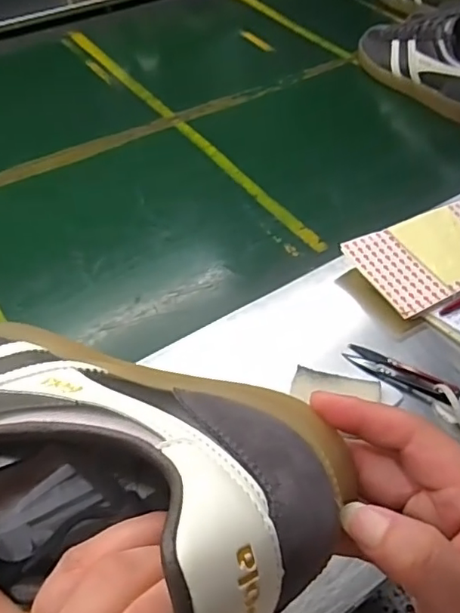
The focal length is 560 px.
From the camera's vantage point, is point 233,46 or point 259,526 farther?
point 233,46

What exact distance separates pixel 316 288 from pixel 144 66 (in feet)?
2.766

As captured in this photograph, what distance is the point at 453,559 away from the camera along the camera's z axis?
16.1cm

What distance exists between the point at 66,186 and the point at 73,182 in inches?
0.42

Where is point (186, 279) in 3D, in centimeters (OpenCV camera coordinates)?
(-4.7, -2.8, 61.2)

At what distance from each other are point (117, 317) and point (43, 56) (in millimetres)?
716

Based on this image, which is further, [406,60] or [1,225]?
[406,60]

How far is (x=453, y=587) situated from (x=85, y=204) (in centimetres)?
62.1

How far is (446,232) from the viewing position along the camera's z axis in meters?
0.589

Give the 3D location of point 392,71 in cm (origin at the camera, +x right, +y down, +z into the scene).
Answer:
(24.9, -35.8, 87.5)

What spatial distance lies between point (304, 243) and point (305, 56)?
20.28 inches

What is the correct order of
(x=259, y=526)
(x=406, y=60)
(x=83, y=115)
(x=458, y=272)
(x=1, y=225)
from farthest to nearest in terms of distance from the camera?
(x=83, y=115) → (x=406, y=60) → (x=1, y=225) → (x=458, y=272) → (x=259, y=526)

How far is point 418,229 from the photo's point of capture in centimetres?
58.5

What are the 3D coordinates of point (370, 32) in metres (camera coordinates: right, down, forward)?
(0.228, -0.441, 0.930)

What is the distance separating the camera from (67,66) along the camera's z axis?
3.540 feet

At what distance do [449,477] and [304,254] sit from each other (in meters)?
0.466

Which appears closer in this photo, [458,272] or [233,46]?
[458,272]

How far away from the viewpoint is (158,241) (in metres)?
0.654

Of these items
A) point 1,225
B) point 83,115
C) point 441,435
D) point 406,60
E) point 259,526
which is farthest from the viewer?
point 83,115

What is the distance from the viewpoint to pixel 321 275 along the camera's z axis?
0.582 metres

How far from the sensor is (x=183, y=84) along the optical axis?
1216 mm

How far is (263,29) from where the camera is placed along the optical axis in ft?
3.561

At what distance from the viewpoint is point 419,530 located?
6.66 inches
